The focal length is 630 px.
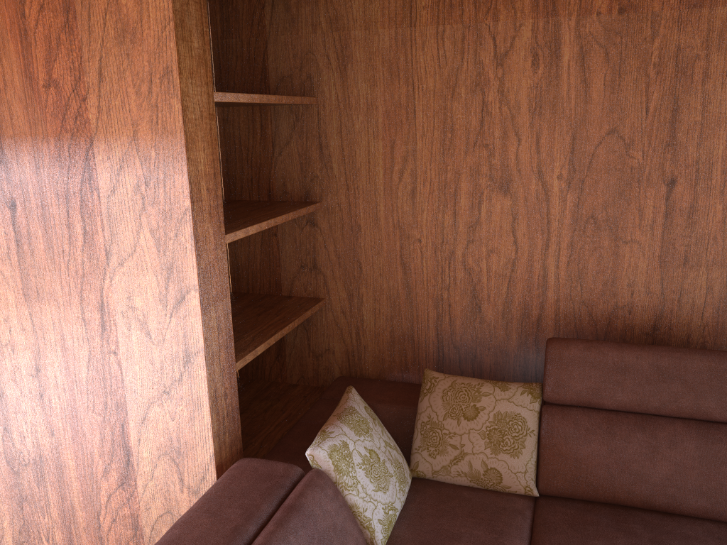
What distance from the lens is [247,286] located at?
2.56 m

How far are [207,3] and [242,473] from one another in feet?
5.50

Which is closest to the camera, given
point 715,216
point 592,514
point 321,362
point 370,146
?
point 592,514

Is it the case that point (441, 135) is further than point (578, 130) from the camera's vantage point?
Yes

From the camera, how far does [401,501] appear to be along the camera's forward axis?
186 centimetres

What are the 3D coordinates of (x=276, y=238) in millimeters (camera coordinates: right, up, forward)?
(-381, 146, 2464)

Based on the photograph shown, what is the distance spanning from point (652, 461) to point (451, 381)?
0.65m

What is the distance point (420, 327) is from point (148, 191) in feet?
3.78

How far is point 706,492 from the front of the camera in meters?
1.82

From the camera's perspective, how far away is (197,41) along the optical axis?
1551mm

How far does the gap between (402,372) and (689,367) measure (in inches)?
39.5

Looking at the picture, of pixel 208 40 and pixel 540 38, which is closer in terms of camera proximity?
pixel 208 40

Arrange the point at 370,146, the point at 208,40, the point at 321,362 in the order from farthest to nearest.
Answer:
the point at 321,362 → the point at 370,146 → the point at 208,40

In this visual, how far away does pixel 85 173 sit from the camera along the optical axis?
1643 mm

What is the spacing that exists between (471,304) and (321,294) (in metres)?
0.59

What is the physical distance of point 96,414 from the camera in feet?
6.03

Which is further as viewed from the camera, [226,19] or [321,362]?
[321,362]

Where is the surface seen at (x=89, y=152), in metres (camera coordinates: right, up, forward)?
(-0.73, 0.32, 1.62)

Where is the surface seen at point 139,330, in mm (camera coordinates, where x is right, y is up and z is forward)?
(-638, -148, 1714)

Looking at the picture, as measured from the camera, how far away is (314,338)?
2.52 metres

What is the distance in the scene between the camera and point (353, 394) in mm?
2007

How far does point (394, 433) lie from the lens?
2.21 m

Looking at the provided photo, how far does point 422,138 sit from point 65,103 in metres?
1.12
